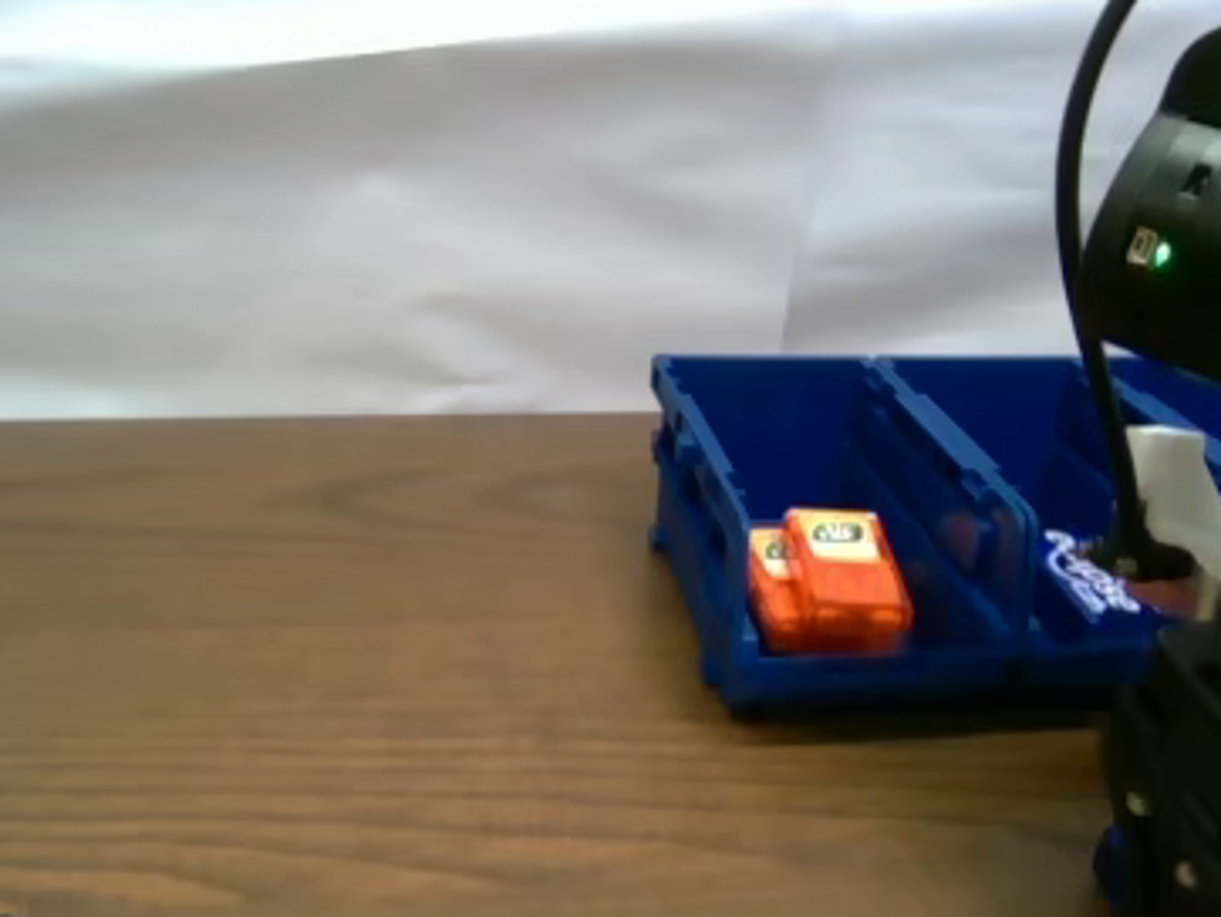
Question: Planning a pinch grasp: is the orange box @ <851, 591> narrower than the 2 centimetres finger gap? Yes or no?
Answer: no

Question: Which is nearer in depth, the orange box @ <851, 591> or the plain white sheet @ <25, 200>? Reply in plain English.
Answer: The orange box @ <851, 591> and the plain white sheet differ in depth, and the closer of them is the orange box.

